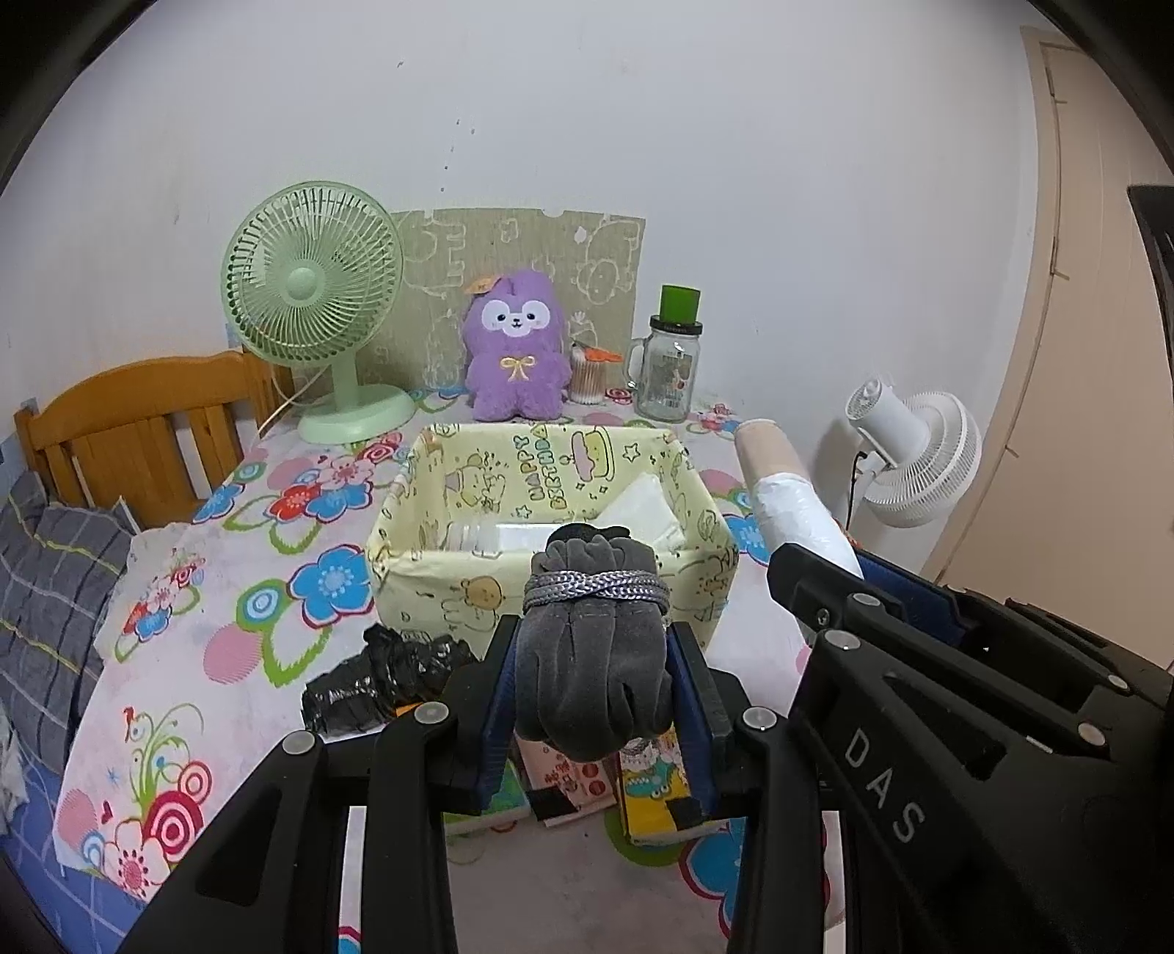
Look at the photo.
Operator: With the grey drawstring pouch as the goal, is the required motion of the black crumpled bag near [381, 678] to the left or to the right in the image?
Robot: right
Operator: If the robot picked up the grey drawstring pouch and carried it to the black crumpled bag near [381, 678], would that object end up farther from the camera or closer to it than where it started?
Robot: farther
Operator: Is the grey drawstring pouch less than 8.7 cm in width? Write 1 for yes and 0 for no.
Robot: 1
